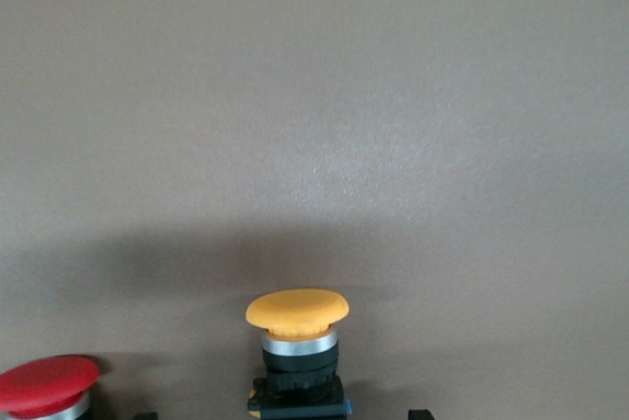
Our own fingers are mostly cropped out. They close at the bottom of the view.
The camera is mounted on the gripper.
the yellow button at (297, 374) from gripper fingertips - 2 cm.
